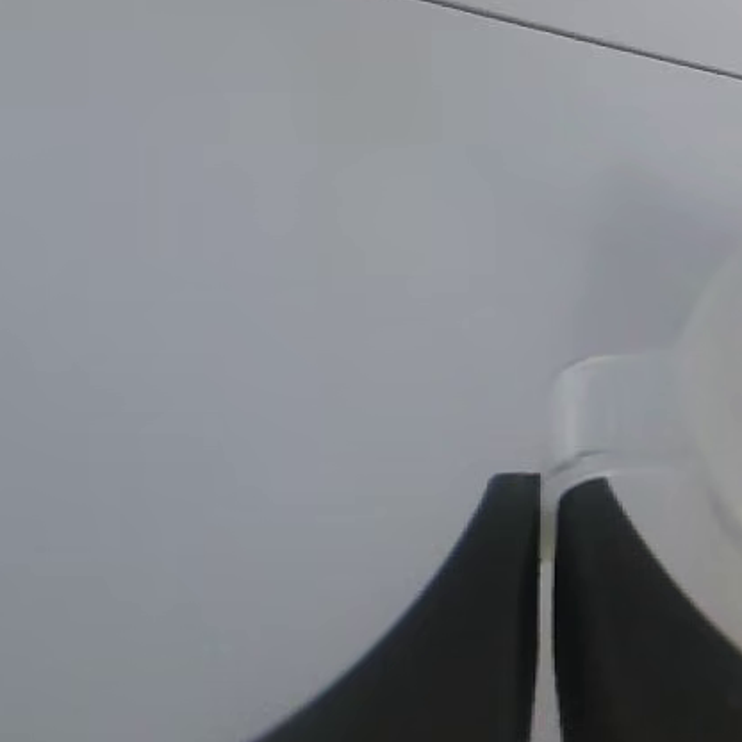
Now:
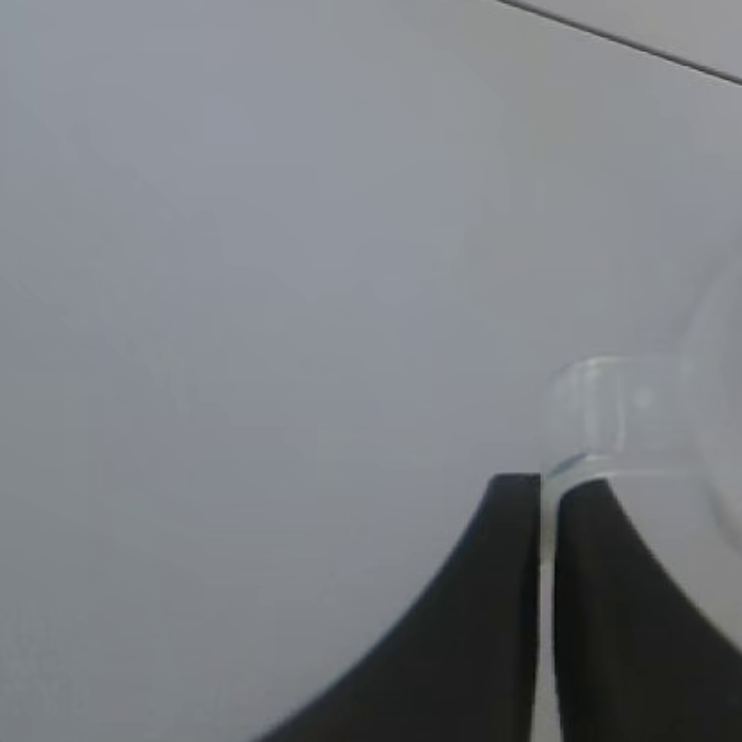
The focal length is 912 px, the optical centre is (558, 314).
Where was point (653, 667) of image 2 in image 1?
on the gripper
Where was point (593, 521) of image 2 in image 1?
on the gripper
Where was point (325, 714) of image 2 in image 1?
on the gripper
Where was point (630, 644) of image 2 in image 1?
on the gripper
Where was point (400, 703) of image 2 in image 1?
on the gripper
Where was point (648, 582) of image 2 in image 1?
on the gripper
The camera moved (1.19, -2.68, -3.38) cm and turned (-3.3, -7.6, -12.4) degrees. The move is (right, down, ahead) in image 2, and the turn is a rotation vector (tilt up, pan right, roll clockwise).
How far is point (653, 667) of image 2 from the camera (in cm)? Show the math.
Match in image 1: it moves with the camera, so can't triangulate
Depth ≈ 7.3 cm
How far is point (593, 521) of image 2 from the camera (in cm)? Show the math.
Match in image 1: it moves with the camera, so can't triangulate
Depth ≈ 10.1 cm
